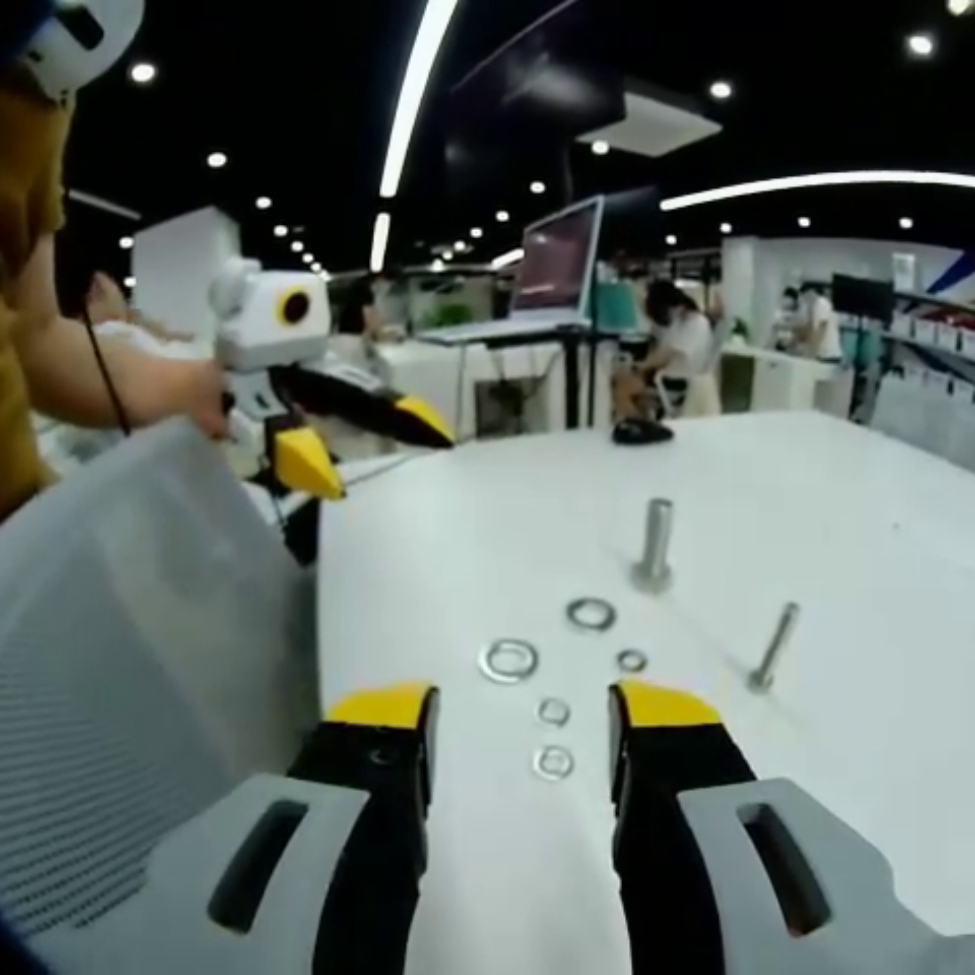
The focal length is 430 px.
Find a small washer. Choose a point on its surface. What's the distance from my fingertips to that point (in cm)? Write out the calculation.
Where the fingertips would meet: pixel (519, 694), depth ~ 12.5 cm
Small washer: pixel (506, 661), depth ~ 24.4 cm
Forward = object depth - fingertip depth = 24.4 - 12.5 = 11.9 cm
Right of the fingertips ~ -0.4 cm
Down from the fingertips ~ 3.6 cm
Straight-line distance = sqrt(forward**2 + right**2 + down**2) = sqrt(11.9**2 + (-0.4)**2 + 3.6**2) = 12.4 cm
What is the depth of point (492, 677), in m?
0.231
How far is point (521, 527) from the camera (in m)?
0.398
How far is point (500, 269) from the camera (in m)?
4.379
